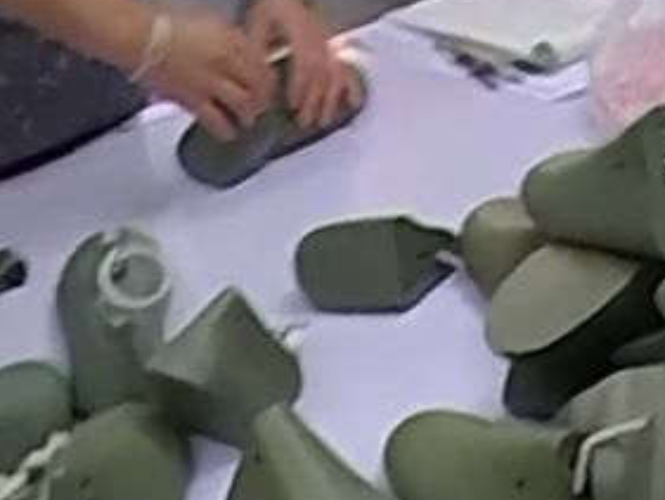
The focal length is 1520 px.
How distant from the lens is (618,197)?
0.91 meters

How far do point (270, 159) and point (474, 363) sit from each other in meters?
0.30

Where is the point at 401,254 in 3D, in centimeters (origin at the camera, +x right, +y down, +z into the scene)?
(4.9, 0.3, 108.4)

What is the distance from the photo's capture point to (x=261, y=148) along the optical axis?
1291mm

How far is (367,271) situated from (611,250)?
214 mm

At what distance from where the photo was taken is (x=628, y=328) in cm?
89.0

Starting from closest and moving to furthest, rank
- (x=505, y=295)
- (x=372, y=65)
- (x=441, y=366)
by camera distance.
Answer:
(x=505, y=295)
(x=441, y=366)
(x=372, y=65)

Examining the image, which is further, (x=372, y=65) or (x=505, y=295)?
(x=372, y=65)

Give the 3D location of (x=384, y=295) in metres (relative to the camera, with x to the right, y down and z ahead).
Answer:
(0.038, 0.032, 1.089)

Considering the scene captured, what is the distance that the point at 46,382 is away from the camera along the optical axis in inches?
40.94

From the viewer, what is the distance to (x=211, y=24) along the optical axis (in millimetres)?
1196

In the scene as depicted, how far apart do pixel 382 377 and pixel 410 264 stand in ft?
0.30

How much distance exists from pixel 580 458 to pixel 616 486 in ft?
0.09

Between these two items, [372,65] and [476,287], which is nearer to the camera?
[476,287]

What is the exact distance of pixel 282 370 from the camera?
999 mm

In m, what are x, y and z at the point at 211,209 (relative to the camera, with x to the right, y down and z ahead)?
(-0.097, -0.033, 1.238)

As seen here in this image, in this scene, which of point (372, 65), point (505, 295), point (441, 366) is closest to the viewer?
point (505, 295)

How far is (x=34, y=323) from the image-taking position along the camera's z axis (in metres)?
1.18

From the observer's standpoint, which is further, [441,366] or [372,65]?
[372,65]

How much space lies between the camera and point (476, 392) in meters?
1.10

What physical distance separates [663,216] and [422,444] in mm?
192

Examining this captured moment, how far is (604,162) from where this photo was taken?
2.992 feet

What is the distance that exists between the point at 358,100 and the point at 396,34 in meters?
0.14
